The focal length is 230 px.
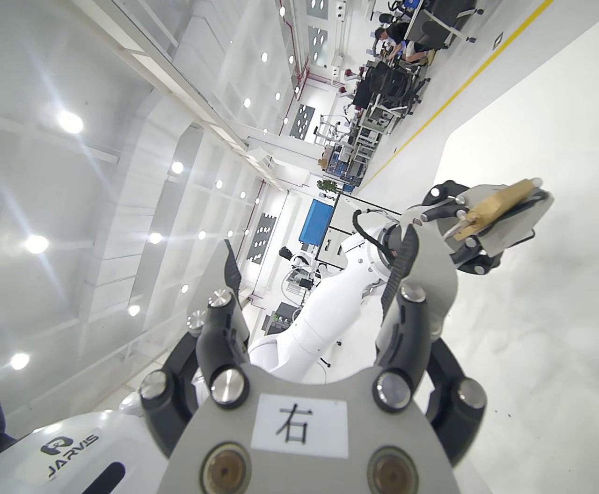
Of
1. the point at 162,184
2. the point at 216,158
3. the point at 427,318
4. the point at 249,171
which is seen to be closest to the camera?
the point at 427,318

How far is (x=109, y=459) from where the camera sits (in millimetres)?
270

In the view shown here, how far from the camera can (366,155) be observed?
6703 mm

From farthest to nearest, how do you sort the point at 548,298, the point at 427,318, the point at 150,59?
the point at 150,59 → the point at 548,298 → the point at 427,318

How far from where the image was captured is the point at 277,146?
236.57 inches

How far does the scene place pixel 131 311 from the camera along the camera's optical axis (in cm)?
465.0

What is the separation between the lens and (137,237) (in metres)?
4.11

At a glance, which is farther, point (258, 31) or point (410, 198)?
point (258, 31)

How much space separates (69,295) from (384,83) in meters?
7.21

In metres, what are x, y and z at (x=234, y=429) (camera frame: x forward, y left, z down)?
(0.061, 0.022, 0.056)

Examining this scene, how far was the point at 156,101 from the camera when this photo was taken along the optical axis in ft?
11.47

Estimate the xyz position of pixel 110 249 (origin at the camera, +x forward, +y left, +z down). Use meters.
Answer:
(3.542, 3.324, 0.253)

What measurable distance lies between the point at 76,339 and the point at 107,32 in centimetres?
473.9

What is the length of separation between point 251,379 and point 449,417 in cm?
6.9

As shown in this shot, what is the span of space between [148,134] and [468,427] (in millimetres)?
4808

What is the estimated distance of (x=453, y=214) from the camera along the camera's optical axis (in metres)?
0.23

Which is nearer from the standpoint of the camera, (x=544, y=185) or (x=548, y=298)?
(x=548, y=298)

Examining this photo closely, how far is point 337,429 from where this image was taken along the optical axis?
0.06 m

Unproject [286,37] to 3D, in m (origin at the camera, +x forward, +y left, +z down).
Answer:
(6.201, 0.678, -5.577)

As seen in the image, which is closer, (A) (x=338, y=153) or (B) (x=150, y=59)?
(B) (x=150, y=59)

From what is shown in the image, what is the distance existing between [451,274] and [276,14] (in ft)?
25.43

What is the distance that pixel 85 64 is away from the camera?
256.5 centimetres

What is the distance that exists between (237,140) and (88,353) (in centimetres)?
550.1
